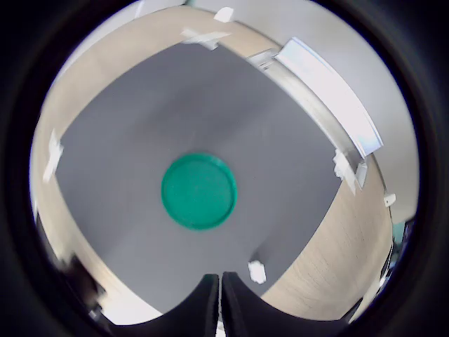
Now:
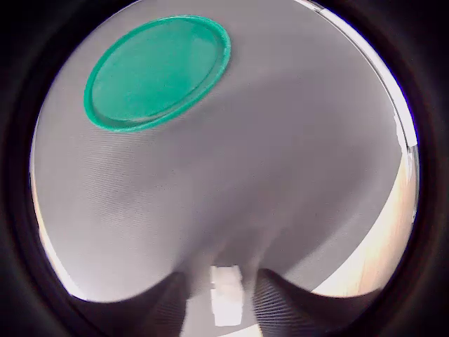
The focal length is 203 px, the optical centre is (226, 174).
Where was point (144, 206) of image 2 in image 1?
[221, 252]
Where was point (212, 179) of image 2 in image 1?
[241, 237]
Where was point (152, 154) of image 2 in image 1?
[219, 234]
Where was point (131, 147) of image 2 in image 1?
[210, 234]
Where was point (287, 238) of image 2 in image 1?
[270, 248]
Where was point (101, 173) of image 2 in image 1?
[197, 246]
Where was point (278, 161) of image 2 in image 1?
[261, 224]
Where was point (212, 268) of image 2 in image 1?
[248, 265]
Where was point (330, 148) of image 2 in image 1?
[280, 212]
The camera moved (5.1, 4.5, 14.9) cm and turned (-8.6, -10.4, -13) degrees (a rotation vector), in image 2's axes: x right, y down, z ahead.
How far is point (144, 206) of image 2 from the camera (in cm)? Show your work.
In image 1: (221, 252)
Lens distortion: too large to triangulate
Depth ≈ 7.5 cm
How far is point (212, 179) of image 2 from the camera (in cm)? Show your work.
In image 1: (241, 237)
Lens distortion: small
With the camera's turn undone = (241, 237) rotated by (8.6, 10.4, 13) degrees = (266, 212)
Parallax in x = 266 - 212 = 54 px
Pixels from centre = 266 - 226 = 40 px
Depth = (focal length × move right - pixels from centre × move ahead) / parallax = (203 × 5.1 - 40 × 14.9) / 54 = (1035.3 - 596) / 54 = 439.3 / 54 = 8.1 cm
